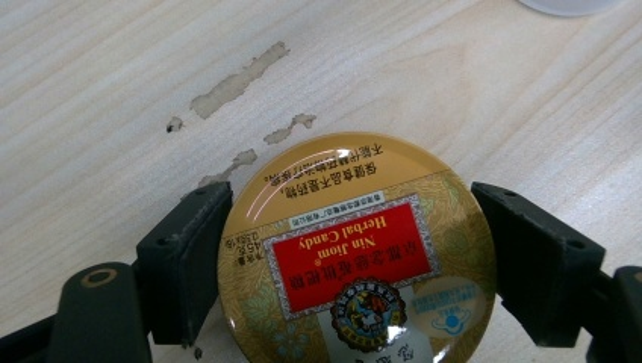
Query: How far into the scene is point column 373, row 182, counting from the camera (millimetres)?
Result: Close to 75 mm.
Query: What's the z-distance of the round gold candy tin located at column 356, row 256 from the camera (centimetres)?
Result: 7.2 cm.
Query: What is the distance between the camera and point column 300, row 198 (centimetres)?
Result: Its depth is about 7.4 cm.
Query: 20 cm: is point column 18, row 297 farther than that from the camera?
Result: no
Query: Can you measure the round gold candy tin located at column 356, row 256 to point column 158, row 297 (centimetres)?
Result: My estimate is 4.2 cm.
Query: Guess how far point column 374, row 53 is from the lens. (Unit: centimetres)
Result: Close to 11.4 cm.
